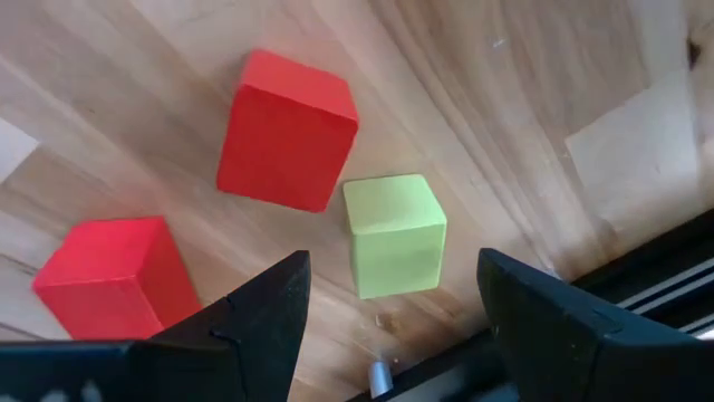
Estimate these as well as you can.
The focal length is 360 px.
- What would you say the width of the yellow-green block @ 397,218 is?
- 2.8 cm
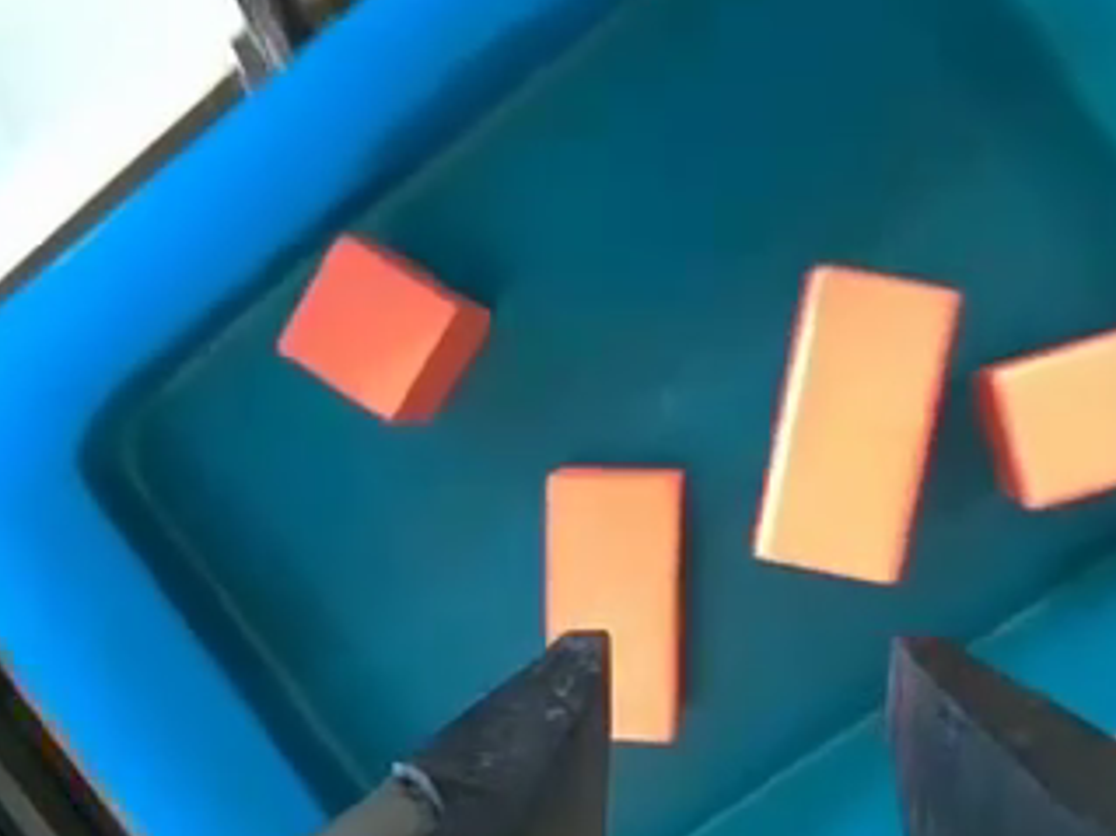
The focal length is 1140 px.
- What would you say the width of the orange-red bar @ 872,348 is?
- 3.0 cm
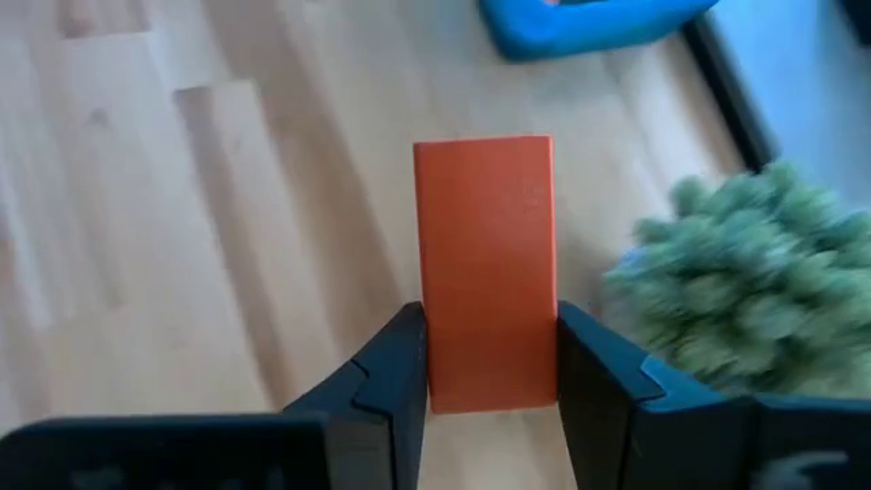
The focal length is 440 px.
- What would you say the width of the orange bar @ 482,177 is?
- 2.8 cm
